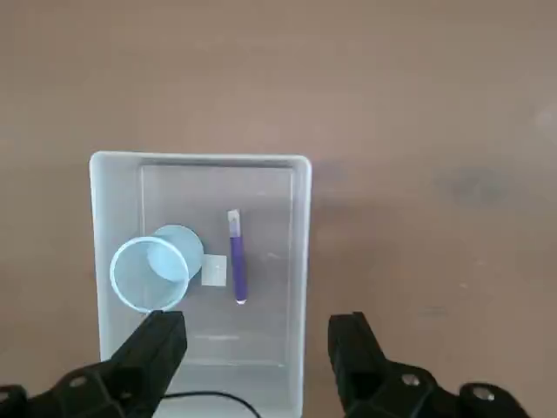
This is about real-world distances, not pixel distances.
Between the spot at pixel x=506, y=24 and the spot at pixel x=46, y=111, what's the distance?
62.8 centimetres
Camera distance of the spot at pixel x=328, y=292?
Maybe 49.1 centimetres.
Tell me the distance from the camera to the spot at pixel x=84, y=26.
Estimated at 43.8 centimetres.
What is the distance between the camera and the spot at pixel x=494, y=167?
The depth is 46.9 centimetres.
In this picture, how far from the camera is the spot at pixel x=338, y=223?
I'd estimate 47.7 centimetres.
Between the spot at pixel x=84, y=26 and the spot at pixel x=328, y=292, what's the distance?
My estimate is 48.9 centimetres.
